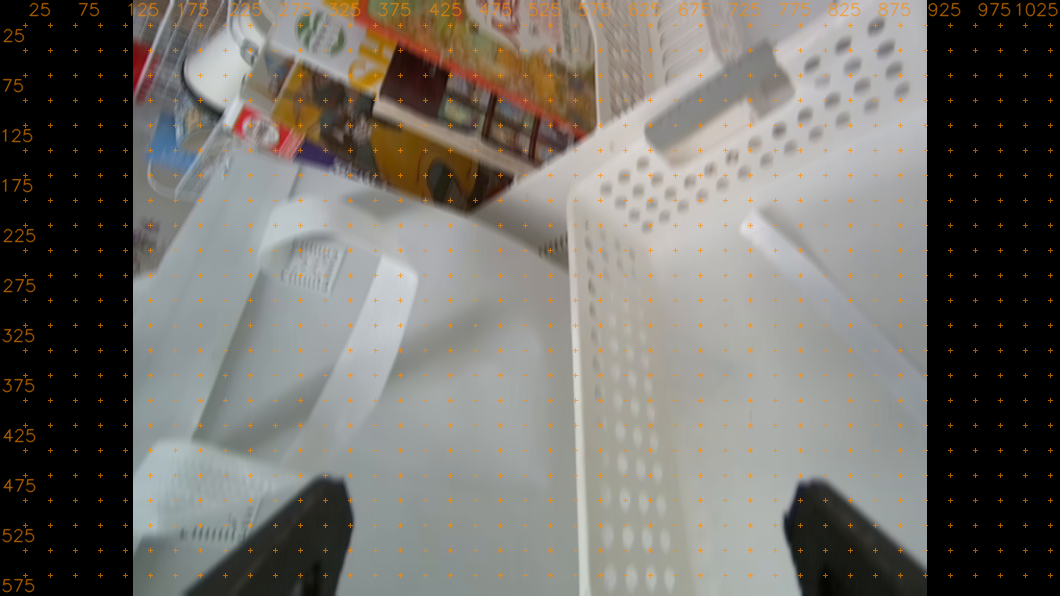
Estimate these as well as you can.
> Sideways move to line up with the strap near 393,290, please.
0.093 meters to the left.
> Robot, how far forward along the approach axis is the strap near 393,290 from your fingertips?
The strap near 393,290: 0.158 meters.
